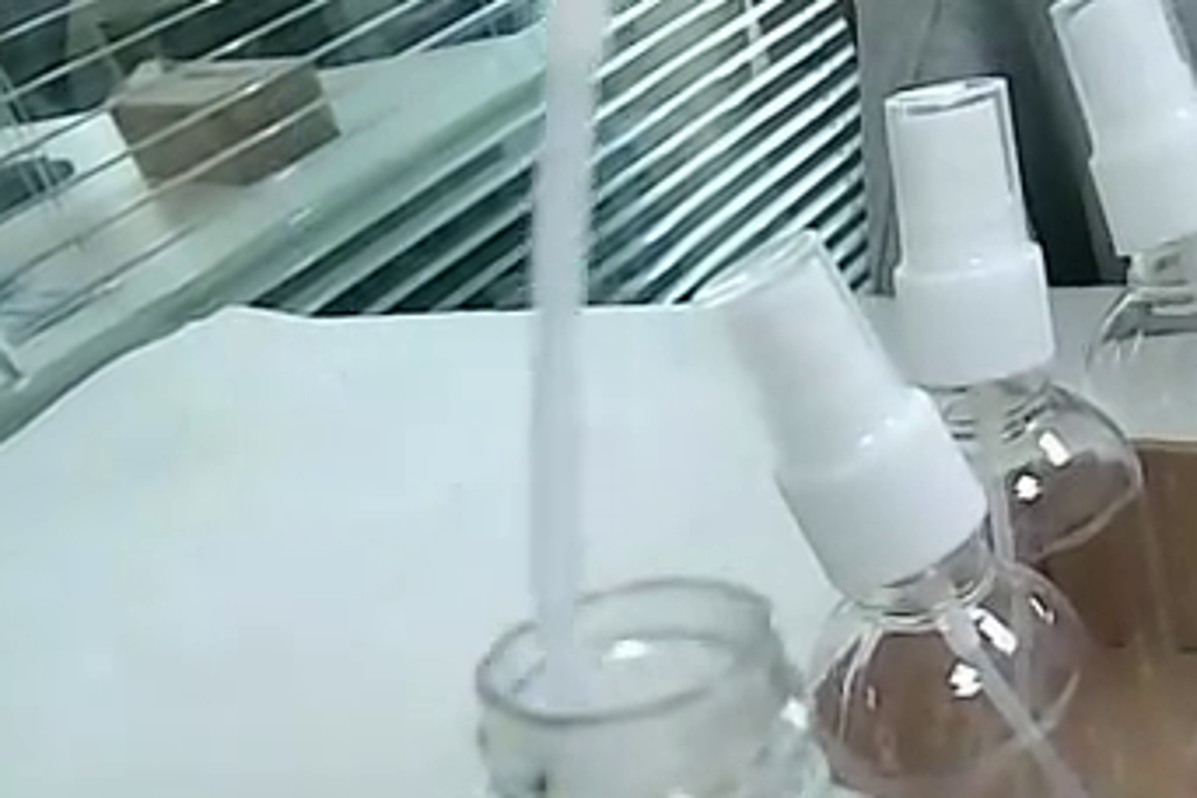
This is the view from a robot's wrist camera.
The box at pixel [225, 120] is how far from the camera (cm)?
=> 92.0
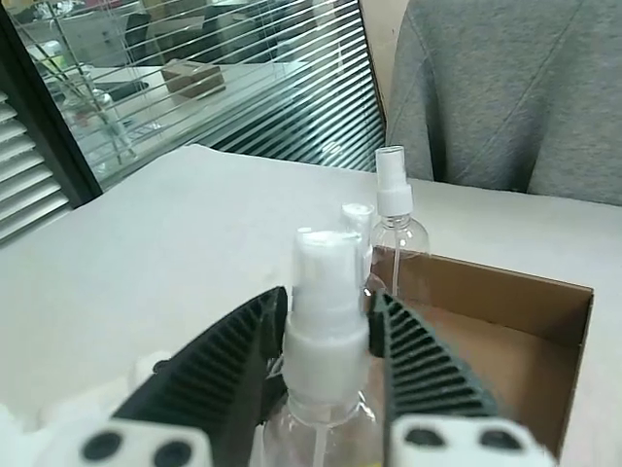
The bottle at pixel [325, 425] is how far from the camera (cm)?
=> 13.2
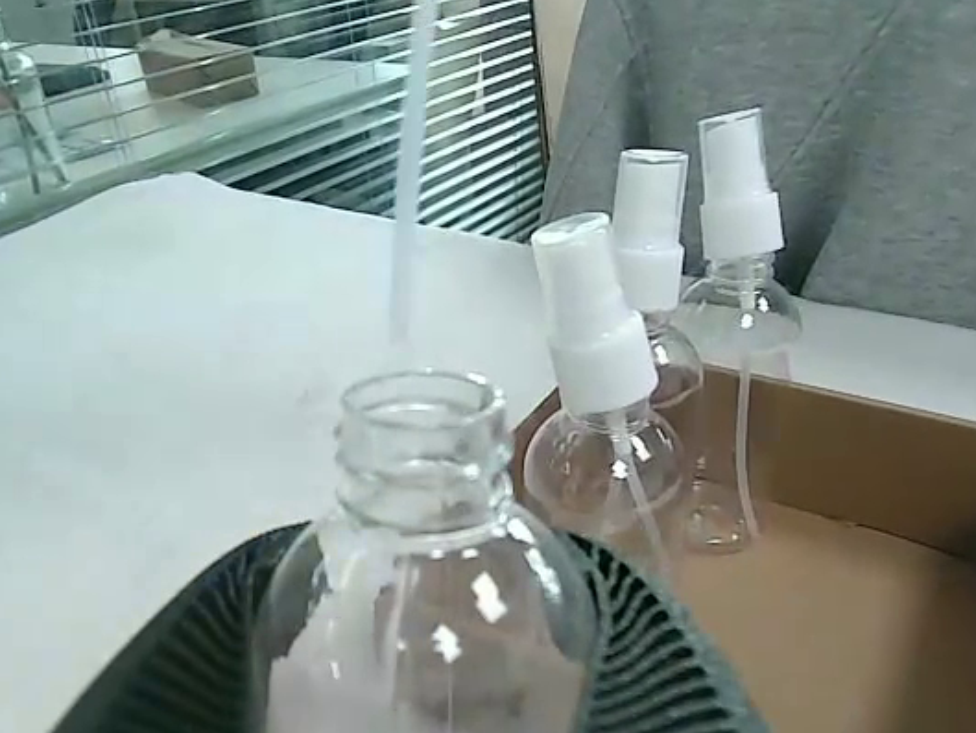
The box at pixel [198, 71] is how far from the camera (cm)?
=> 89.2
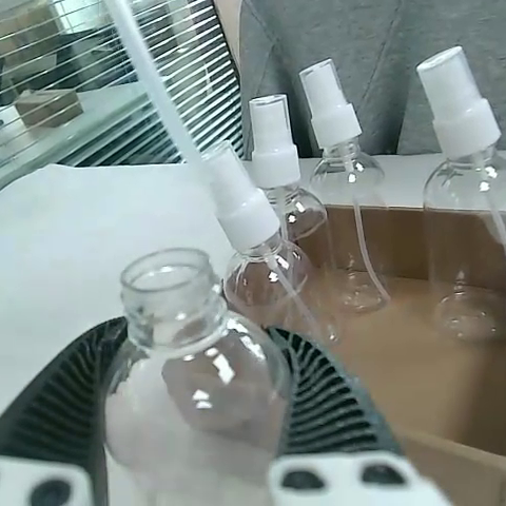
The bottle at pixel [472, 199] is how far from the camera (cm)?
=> 21.0
